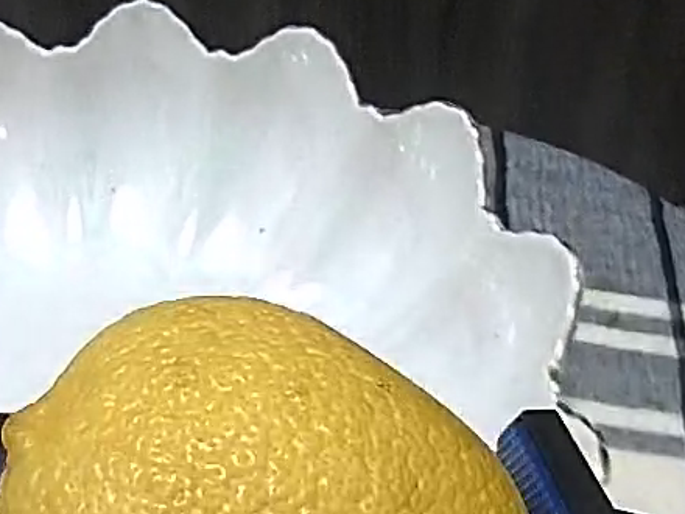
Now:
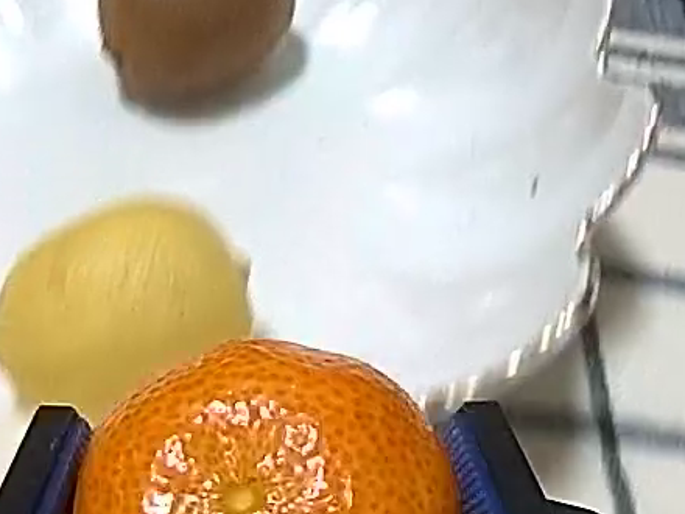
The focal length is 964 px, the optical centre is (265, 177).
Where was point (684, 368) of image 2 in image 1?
out of view
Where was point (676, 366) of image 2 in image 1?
out of view
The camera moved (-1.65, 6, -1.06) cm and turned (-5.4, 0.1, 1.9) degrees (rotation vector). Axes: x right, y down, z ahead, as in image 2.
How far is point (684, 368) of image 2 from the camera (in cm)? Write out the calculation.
Match in image 1: out of view, so can't triangulate
Depth by eye ≈ 24.8 cm
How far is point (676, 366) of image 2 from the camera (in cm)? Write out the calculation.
Match in image 1: out of view, so can't triangulate
Depth by eye ≈ 24.9 cm
